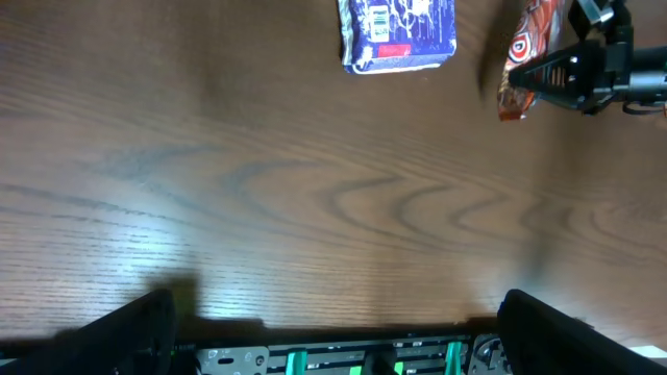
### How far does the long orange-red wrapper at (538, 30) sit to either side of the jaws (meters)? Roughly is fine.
0.24 meters right

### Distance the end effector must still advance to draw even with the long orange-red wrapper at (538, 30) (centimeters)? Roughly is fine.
36 centimeters

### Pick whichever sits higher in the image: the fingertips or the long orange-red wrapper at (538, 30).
the long orange-red wrapper at (538, 30)

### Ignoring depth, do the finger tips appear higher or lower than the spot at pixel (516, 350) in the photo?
higher

